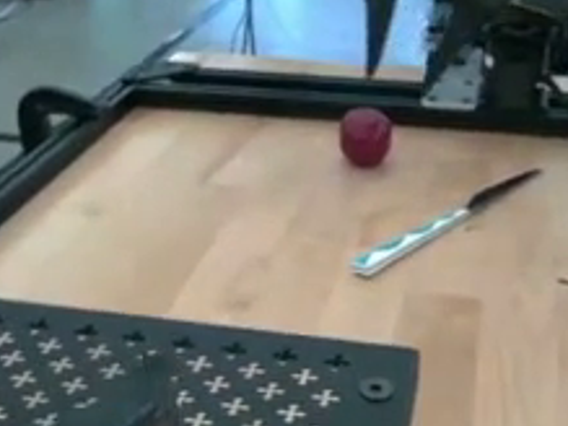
<question>Can you tell how far pixel (22,112) is from the camera?</question>
<answer>78.3 cm</answer>
<question>Which would the camera see as farther away: pixel (483,416) or pixel (296,393)?</question>
<answer>pixel (483,416)</answer>
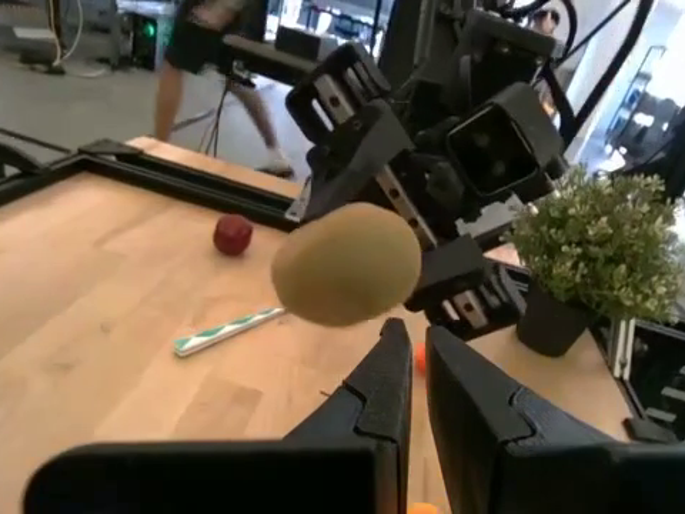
<question>Can you tell how far pixel (572,423) is from the camera?</question>
<answer>6.1 cm</answer>
<question>Which would the camera see as farther away: pixel (604,411) or pixel (420,162)?</question>
<answer>pixel (604,411)</answer>
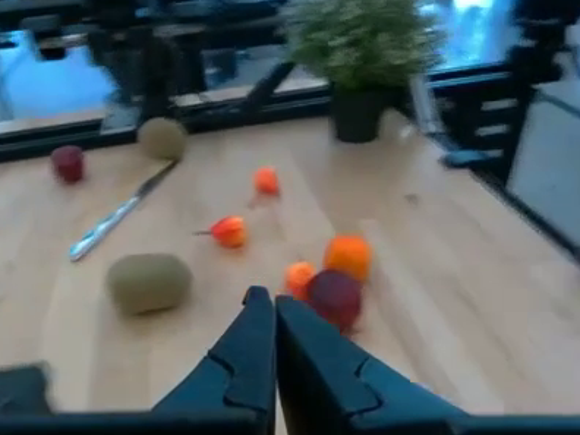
<question>Can you tell how far pixel (189,161) is from the camera?</question>
<answer>62.4 cm</answer>
<question>Which would the camera see as farther away: pixel (552,290) or pixel (488,355)?</question>
<answer>pixel (552,290)</answer>
